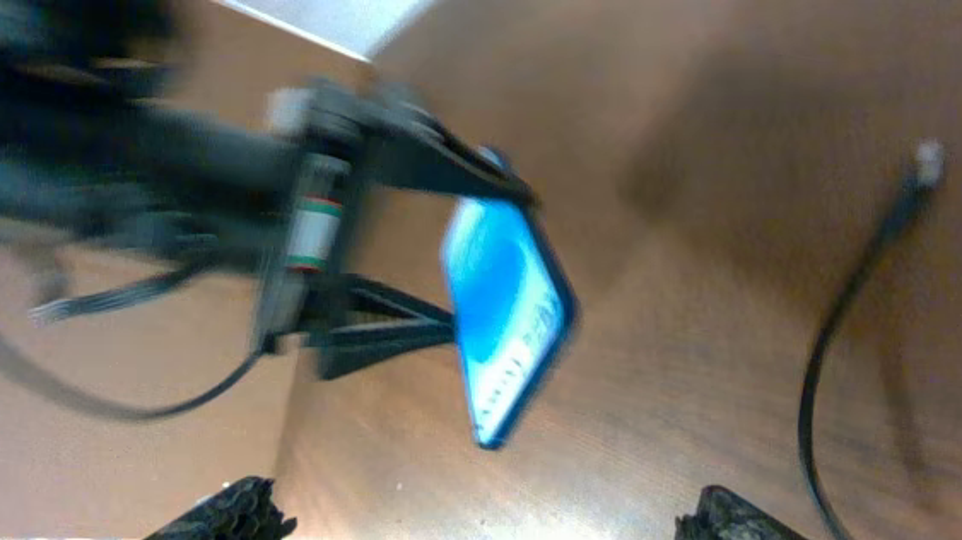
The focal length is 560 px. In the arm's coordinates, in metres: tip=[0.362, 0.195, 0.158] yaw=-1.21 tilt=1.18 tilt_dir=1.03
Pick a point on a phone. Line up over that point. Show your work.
Phone: at (506, 316)
Going straight down, the gripper lands at: (911, 521)
Error right in the picture ≈ -0.086 m
Error up in the picture ≈ 0.076 m
Picture right, in the arm's axes = (cos(yaw), sin(yaw)) = (cos(-1.21), sin(-1.21)) = (0.353, -0.936)
Picture up, in the arm's axes = (-sin(yaw), cos(yaw)) = (0.936, 0.353)
Move = error right × picture right + error up × picture up = -0.086 × (0.353, -0.936) + 0.076 × (0.936, 0.353) = (0.041, 0.107) m
Target = tip + move = (0.362, 0.195) + (0.041, 0.107) = (0.403, 0.302) m
Distance to move = √(0.041² + 0.107²) = 0.115 m
Lined up before moving (within 0.02 m)? 0.115 ≥ 0.02, so no
